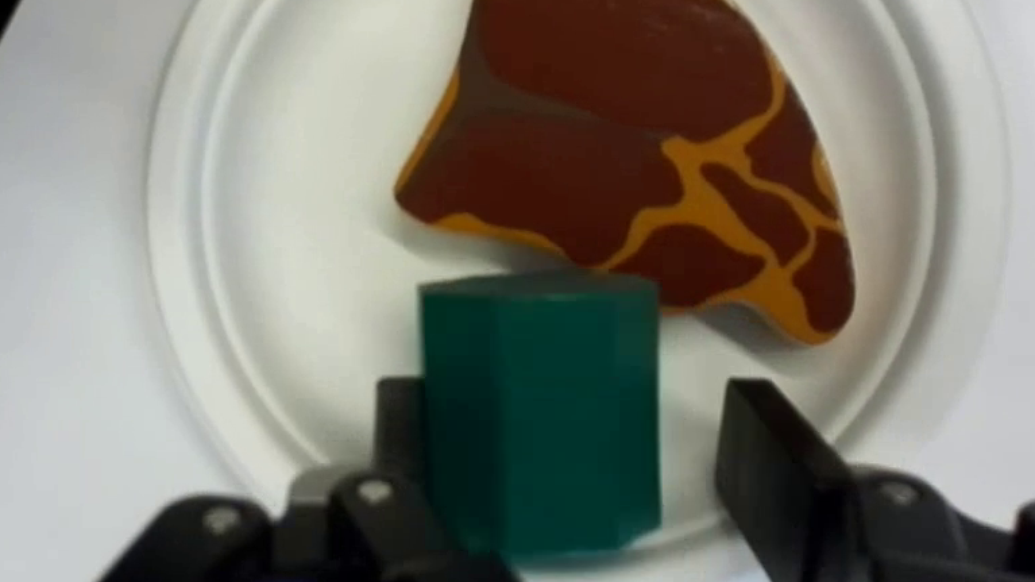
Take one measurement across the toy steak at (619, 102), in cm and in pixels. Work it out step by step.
True size ≈ 6.9 cm
Edges: (461, 45), (830, 178)
Size in the image = sqrt((830 - 461)^2 + (178 - 45)^2) = 392 px
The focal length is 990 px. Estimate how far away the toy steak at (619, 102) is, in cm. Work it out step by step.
Depth = focal length * true size / size in the image = 990 * 6.9 / 392 = 17.4 cm
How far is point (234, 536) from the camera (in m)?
0.112
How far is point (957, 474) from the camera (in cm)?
18.1
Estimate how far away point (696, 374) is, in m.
0.185
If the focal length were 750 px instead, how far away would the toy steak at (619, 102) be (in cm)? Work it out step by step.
Depth = focal length * true size / size in the image = 750 * 6.9 / 392 = 13.2 cm
